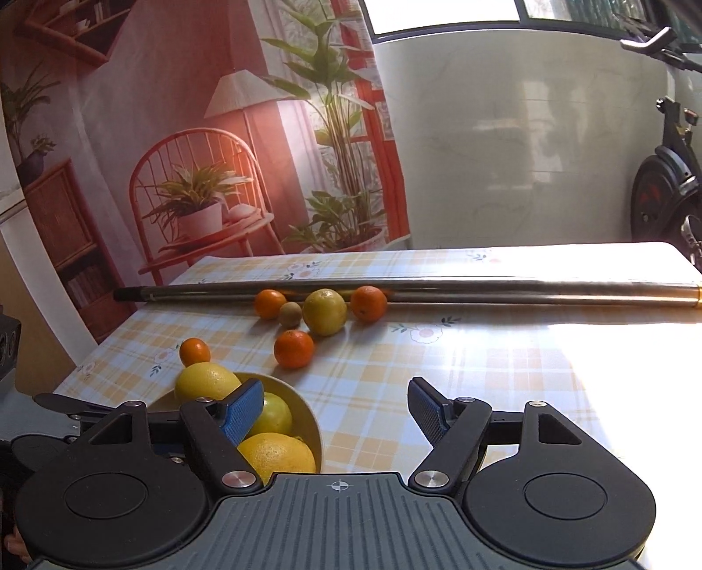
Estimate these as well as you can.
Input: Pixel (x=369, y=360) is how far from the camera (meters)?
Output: 0.294 m
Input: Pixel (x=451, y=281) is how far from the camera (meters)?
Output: 0.317 m
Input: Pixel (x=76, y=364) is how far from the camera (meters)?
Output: 0.961 m
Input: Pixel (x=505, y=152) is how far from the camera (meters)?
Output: 1.072 m
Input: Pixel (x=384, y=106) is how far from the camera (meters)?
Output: 0.974 m
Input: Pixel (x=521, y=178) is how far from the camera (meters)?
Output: 1.105 m
